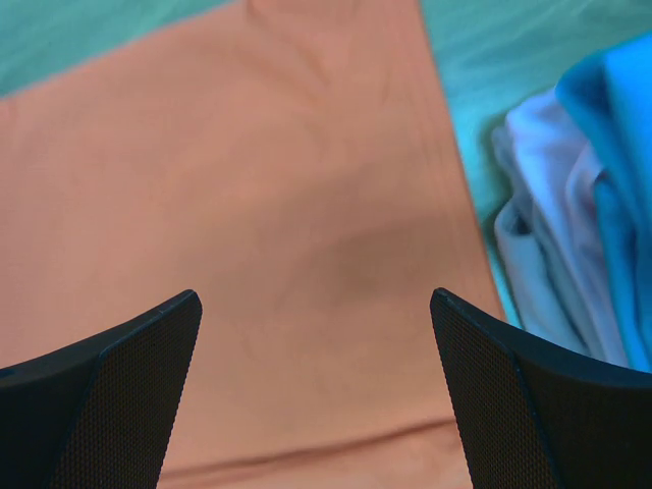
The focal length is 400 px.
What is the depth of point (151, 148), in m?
0.230
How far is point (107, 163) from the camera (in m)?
0.236
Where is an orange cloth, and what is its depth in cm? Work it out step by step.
Location: (257, 157)
Opposite edges: (171, 27), (281, 453)
Size in the image = √((281 − 171)² + (453 − 27)²) = 440 px
Physical size ≈ 25.8 cm
Depth = focal length × physical size ÷ size in the image = 400 × 25.8 ÷ 440 = 23.5 cm
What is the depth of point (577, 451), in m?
0.063
